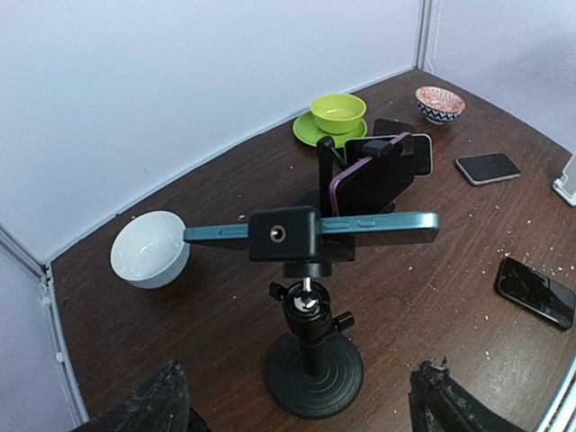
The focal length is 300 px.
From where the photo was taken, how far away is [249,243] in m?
0.144

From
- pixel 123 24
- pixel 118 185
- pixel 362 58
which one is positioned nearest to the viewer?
pixel 123 24

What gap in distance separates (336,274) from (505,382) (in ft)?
0.906

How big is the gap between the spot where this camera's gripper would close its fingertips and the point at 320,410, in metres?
0.244

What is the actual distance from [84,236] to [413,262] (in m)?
0.591

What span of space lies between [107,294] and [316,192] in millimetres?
378

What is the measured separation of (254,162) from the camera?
0.569 m

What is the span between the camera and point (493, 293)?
0.362 metres

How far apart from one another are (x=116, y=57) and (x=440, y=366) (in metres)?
0.642

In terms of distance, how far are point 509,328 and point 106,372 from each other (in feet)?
1.834

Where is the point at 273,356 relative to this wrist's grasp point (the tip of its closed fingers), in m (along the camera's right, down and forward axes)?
(-0.028, 0.100, 0.236)

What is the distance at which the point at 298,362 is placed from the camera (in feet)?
1.052

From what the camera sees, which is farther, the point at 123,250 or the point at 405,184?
the point at 123,250

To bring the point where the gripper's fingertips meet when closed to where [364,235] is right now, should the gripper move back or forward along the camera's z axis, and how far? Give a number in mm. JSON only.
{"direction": "forward", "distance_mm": 52}

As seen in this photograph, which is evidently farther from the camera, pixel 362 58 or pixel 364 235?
pixel 362 58

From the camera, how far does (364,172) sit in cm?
29.3

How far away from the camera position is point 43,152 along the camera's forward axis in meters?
0.376

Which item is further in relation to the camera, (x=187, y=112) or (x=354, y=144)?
(x=187, y=112)

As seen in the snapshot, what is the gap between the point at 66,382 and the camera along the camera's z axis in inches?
13.88

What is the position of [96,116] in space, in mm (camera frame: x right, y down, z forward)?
(-335, -183, 411)

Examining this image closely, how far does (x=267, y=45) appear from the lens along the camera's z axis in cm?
53.5

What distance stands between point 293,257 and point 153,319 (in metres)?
0.338

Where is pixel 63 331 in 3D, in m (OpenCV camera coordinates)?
(-0.374, 0.171, 0.367)

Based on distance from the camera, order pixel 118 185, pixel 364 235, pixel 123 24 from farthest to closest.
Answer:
1. pixel 118 185
2. pixel 123 24
3. pixel 364 235

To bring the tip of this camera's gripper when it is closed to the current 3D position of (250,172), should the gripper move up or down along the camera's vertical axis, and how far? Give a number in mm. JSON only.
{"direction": "up", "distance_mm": 151}

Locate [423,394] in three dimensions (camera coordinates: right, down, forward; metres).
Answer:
(0.041, 0.054, 0.080)

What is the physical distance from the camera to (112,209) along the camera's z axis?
52.6 cm
